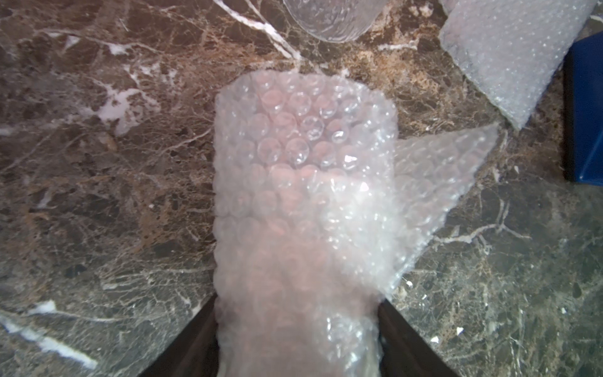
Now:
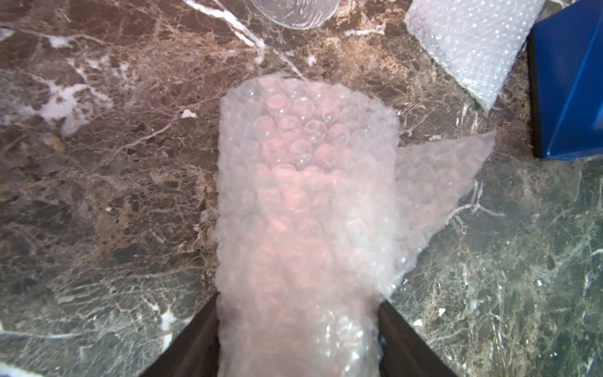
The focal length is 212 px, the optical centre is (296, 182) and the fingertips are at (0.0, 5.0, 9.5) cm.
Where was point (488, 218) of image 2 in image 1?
[512, 240]
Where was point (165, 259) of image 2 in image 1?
[199, 256]
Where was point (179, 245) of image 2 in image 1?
[211, 244]
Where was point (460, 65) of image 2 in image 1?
[493, 82]
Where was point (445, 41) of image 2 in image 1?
[479, 58]
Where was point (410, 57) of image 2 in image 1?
[442, 73]
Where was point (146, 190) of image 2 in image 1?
[185, 190]
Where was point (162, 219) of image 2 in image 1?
[198, 218]
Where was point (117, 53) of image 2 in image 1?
[167, 61]
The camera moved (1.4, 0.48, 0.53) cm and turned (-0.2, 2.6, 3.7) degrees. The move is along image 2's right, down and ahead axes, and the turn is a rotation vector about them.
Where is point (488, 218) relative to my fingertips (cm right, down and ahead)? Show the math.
Same point in image 1: (512, 240)
Lens distortion: small
Corrected for the turn = (512, 240) rotated by (0.2, -2.6, -3.7) degrees = (496, 224)
Shift in x = 496 - 488 = 8 px, too small to triangulate
Depth ≈ 22.0 cm
Right of the camera ≈ 20.0 cm
Down from the camera ≈ 3.5 cm
From the fingertips = (right, down, depth) - fingertips = (20.0, 3.5, 22.0) - (0.0, 5.0, 9.5) = (20.0, -1.5, 12.5) cm
Between the fingers? no
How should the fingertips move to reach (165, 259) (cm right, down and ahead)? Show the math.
Same point in image 1: (199, 256)
Lens distortion: small
Corrected for the turn = (199, 256) rotated by (0.2, -2.6, -3.7) degrees = (192, 263)
Shift in x = 192 - 165 = 27 px
Pixels from centre = 192 - 296 = -104 px
Depth = (focal length · move right - pixels from centre · move ahead) / shift = (212 · 1.4 - (-104) · 0.53) / 27 = (296.8 - (-55.12)) / 27 = 351.92 / 27 = 13.0 cm
Right of the camera ≈ -8.0 cm
Down from the camera ≈ 4.4 cm
From the fingertips = (right, down, depth) - fingertips = (-8.0, 4.4, 13.0) - (0.0, 5.0, 9.5) = (-8.0, -0.6, 3.5) cm
Between the fingers? no
